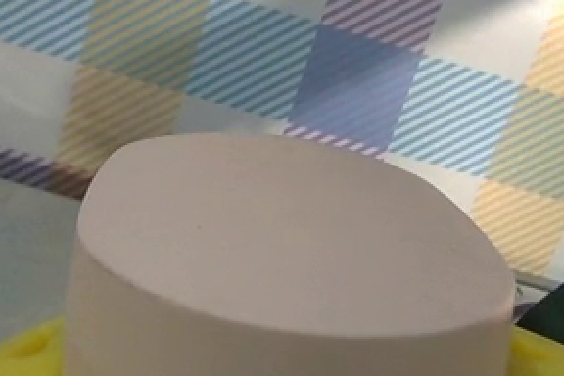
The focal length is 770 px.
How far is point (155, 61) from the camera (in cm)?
61.8
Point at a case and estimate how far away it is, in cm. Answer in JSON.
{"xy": [284, 328], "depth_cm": 5.4}
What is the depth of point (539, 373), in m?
0.072
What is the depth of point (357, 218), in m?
0.077
